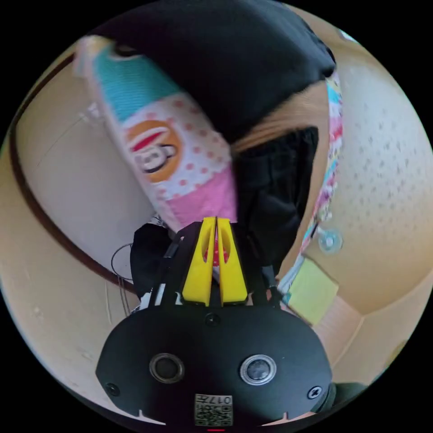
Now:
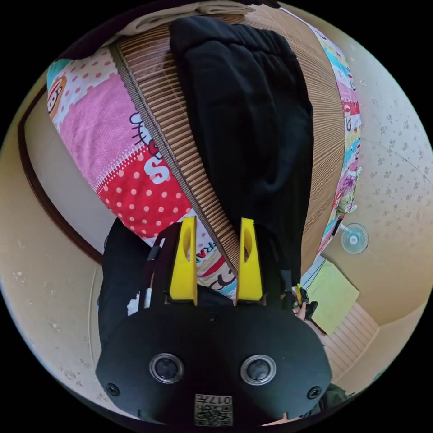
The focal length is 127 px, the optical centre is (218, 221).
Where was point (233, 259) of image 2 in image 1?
hidden
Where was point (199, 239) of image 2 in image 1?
hidden
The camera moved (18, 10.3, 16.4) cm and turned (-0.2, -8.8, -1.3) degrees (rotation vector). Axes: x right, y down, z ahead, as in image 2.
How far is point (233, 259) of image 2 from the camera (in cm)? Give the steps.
In image 1: hidden, so can't triangulate
Estimated depth ≈ 33.1 cm
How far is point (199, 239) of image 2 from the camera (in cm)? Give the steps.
In image 1: hidden, so can't triangulate
Estimated depth ≈ 24.1 cm
